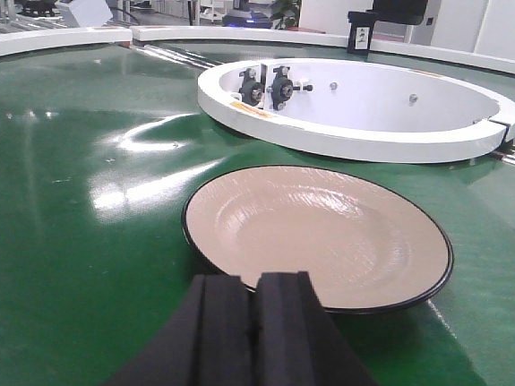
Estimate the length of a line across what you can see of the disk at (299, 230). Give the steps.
Actual size ≈ 22.4 cm
Edges: (190, 199), (450, 274)
Size in pixels = √((450 - 190)² + (274 - 199)²) = 271 px
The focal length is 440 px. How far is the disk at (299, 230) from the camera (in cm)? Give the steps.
Depth = focal length × actual size / size in pixels = 440 × 22.4 / 271 = 36.4 cm
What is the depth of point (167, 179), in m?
0.509
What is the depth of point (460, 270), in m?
0.392
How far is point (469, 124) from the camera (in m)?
0.934
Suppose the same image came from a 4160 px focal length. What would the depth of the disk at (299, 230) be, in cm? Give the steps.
Depth = focal length × actual size / size in pixels = 4160 × 22.4 / 271 = 343.9 cm
